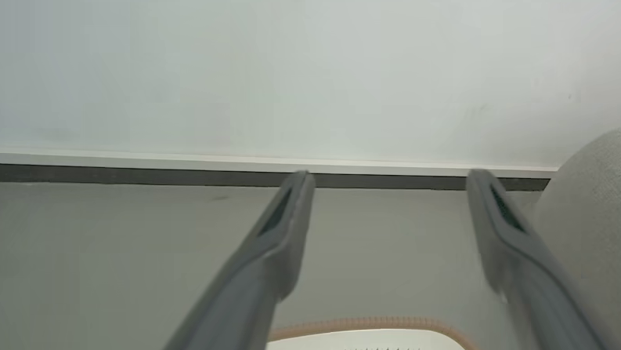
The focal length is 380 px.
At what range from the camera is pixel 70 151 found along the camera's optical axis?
729 mm

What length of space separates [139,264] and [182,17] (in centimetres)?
38.2

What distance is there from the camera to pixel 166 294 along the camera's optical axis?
620 millimetres

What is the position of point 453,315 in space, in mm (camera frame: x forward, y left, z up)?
(605, -231, -228)

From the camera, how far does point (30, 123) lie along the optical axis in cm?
69.5

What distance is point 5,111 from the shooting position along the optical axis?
2.225ft

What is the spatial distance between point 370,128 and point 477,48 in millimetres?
239

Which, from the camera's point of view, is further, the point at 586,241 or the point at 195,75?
the point at 195,75

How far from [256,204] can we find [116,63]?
1.068ft

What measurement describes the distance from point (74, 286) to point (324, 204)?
408 mm

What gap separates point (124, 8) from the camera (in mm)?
572

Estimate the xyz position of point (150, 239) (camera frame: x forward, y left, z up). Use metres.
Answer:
(0.692, 0.257, -0.105)

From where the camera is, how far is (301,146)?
29.20 inches

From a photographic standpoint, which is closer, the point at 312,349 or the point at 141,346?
the point at 312,349

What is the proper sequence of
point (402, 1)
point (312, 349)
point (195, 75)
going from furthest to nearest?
point (195, 75)
point (402, 1)
point (312, 349)

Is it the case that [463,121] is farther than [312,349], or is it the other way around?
[463,121]

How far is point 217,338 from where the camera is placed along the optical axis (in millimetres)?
68

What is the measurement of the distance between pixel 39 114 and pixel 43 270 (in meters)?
0.245

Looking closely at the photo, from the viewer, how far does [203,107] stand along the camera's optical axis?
2.233 feet

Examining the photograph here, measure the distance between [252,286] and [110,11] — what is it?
61.8 cm

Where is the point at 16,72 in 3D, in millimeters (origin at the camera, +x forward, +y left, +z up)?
(634, 435, 155)

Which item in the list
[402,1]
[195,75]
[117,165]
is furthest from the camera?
[117,165]

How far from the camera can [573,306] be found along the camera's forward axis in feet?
0.198
